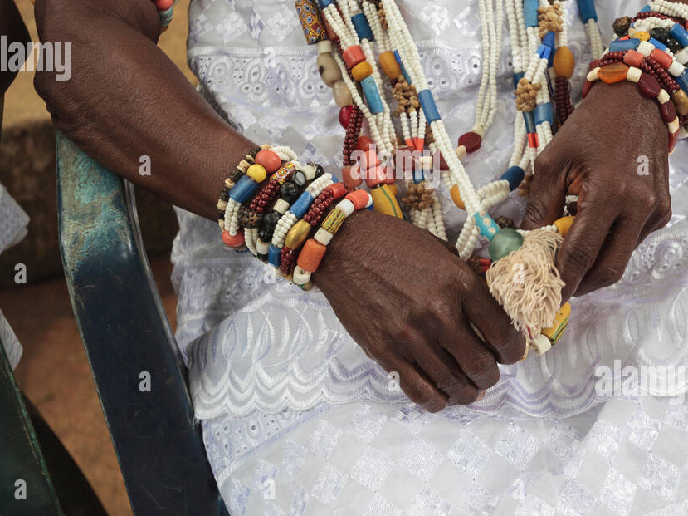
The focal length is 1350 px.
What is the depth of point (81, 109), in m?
0.946
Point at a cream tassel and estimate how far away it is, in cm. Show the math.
Position in the image: (529, 282)
Opposite edges: (524, 333), (535, 229)
Apparent size = sqrt((535 - 524)^2 + (333 - 229)^2) = 105 px
Physical size: about 6.4 cm
Depth = focal length * physical size / apparent size = 1350 * 6.4 / 105 = 82.3 cm
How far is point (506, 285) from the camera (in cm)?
82.7
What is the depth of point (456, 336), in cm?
86.4
